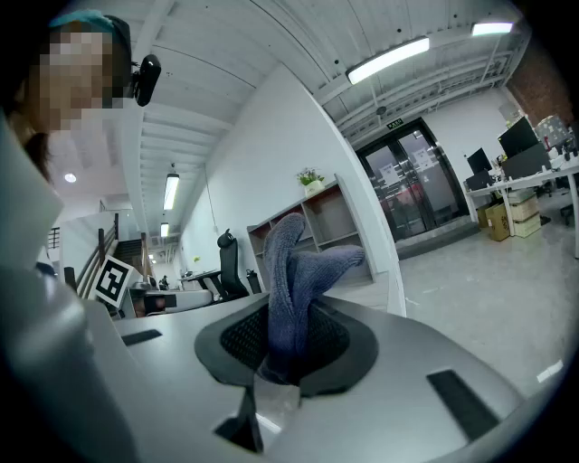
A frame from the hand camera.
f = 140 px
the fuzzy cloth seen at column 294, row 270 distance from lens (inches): 3.2
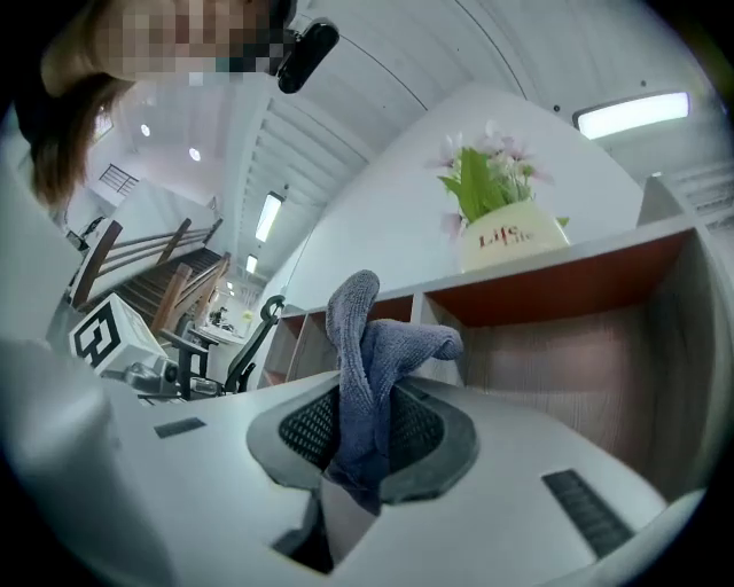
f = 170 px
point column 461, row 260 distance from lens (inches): 6.8
